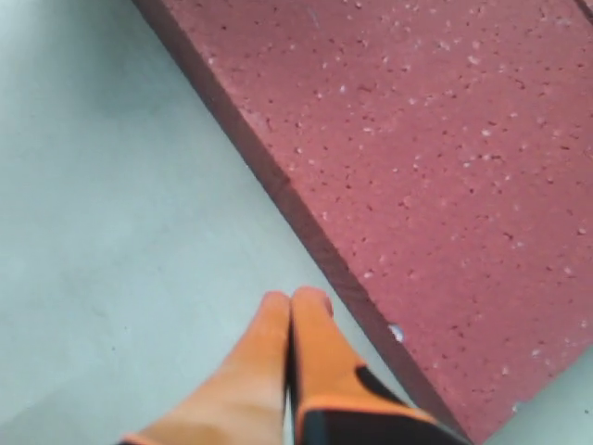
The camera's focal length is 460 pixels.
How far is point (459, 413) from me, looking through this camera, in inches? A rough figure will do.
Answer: 5
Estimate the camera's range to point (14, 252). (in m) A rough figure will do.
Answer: 0.17
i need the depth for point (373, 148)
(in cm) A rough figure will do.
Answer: 14
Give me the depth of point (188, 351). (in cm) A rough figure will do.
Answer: 17
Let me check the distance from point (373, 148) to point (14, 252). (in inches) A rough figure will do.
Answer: 5
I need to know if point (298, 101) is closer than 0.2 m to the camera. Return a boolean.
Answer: True
